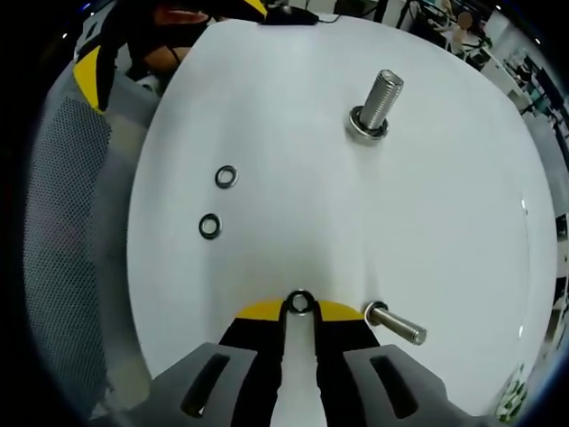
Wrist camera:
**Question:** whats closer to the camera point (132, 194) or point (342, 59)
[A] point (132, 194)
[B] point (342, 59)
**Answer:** A

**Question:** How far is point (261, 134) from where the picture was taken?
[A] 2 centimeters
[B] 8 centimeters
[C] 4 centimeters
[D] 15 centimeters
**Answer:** D

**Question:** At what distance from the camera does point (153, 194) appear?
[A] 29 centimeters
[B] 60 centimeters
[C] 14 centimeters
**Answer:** C

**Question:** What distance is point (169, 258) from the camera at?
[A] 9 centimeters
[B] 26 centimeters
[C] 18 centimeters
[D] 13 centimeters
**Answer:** D

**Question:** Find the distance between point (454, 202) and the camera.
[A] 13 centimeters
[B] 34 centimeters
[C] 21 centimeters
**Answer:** A

